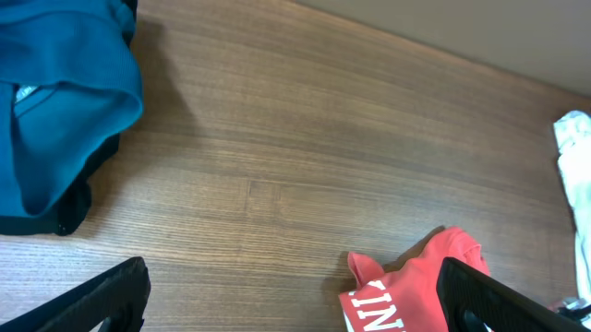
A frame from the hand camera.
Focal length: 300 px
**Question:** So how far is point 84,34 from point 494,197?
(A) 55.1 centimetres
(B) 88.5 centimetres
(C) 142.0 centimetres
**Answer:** (A) 55.1 centimetres

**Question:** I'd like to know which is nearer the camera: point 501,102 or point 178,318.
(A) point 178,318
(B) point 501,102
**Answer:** (A) point 178,318

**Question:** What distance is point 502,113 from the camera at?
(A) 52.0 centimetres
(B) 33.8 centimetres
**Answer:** (A) 52.0 centimetres

